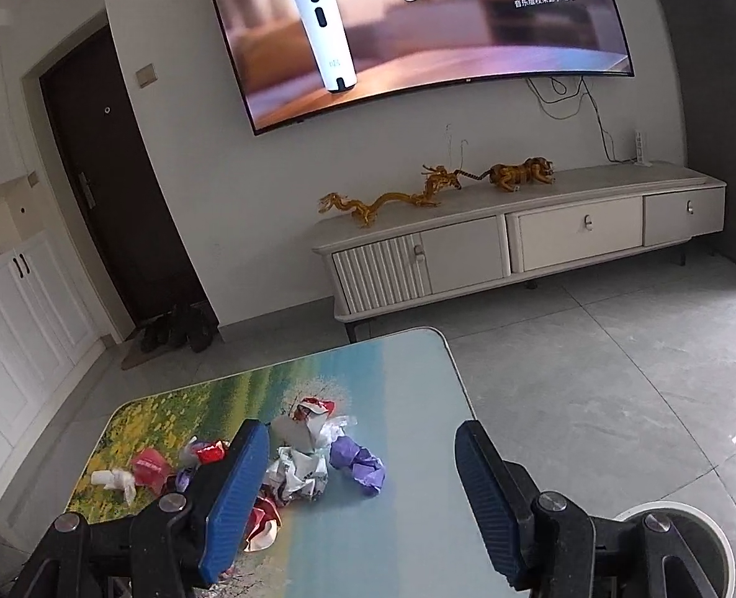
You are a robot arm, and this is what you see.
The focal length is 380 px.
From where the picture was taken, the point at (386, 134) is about 51.1 inches away.
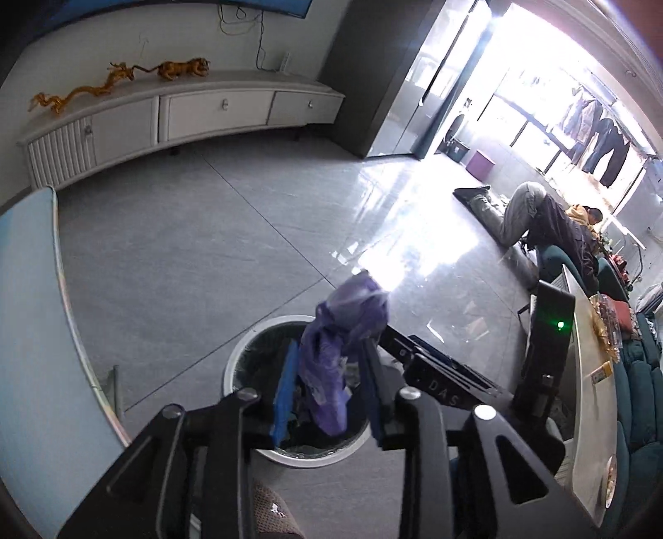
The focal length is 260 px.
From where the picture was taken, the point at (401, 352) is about 6.9 inches away.
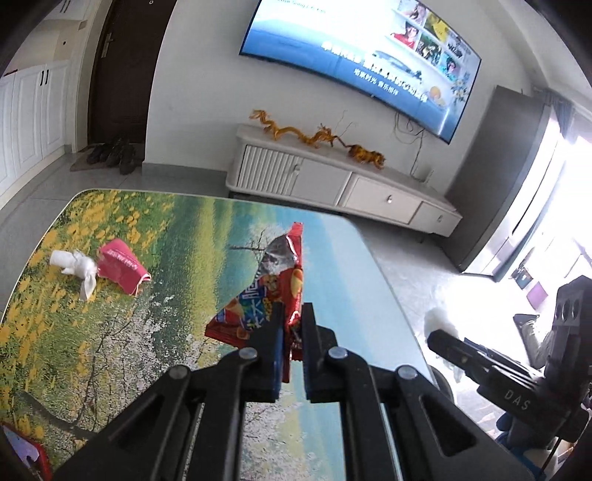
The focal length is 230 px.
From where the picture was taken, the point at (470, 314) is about 46.5 inches away.
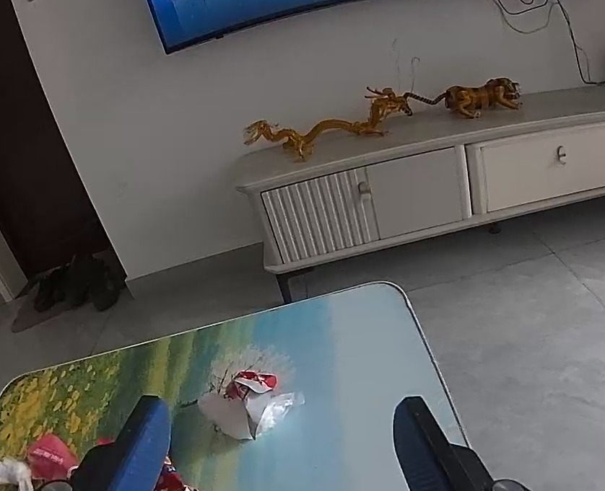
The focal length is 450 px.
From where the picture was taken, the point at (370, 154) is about 45.6 inches away.
